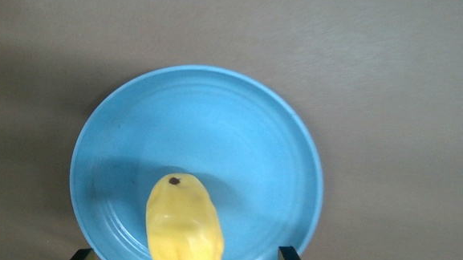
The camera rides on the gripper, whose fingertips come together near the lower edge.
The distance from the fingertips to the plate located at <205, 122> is 4.4 in.
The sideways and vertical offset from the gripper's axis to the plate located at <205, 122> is 0.4 in right and 2.6 in up.
